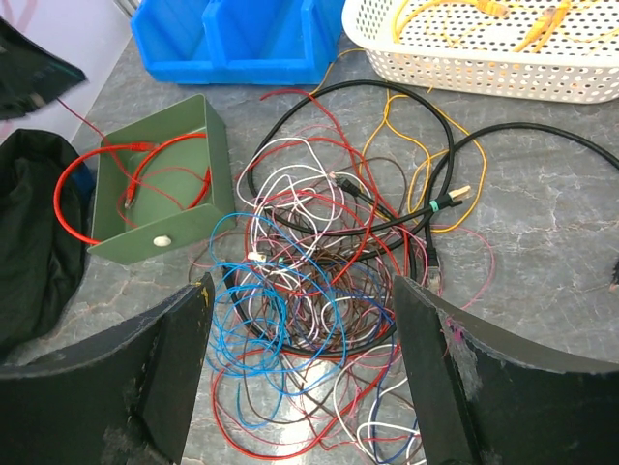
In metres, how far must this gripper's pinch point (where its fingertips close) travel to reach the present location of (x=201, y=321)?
0.040

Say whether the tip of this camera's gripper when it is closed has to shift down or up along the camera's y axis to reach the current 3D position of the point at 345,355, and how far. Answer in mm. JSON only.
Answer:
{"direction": "down", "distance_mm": 99}

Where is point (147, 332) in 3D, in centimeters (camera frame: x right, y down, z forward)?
(-3.9, 2.4, 9.1)

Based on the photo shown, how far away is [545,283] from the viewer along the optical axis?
1.178 feet

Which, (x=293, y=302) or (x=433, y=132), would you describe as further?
(x=433, y=132)

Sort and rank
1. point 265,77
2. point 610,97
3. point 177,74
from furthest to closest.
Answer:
point 177,74
point 265,77
point 610,97

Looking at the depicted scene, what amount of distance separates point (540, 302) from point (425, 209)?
0.457 feet

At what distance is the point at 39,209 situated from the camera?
51.7cm

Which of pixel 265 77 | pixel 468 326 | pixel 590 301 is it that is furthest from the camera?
pixel 265 77

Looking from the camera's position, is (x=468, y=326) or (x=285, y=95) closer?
(x=468, y=326)

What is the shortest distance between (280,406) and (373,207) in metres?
0.234

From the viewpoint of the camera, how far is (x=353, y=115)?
50.8cm

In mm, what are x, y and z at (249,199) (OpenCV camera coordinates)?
(-79, -46, 509)

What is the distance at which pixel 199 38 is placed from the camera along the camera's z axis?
0.681 meters

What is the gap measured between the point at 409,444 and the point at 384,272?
0.164 metres

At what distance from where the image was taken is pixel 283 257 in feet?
1.430

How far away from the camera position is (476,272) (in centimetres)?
38.3

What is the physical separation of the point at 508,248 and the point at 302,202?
236 millimetres

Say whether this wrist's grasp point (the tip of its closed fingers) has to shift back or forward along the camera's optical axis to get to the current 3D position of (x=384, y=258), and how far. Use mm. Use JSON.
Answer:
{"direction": "forward", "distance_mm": 264}

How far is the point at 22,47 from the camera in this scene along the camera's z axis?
0.325 metres

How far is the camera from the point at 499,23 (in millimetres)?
484

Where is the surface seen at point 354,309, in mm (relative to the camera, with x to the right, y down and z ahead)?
(49, 80, 400)

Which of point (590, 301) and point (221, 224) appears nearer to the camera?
point (590, 301)

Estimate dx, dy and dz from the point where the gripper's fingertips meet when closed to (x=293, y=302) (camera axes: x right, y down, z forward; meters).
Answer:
(-0.014, 0.057, 0.276)

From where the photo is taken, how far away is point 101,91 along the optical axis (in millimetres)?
727

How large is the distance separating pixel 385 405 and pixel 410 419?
0.026 metres

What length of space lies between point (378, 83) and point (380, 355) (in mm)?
347
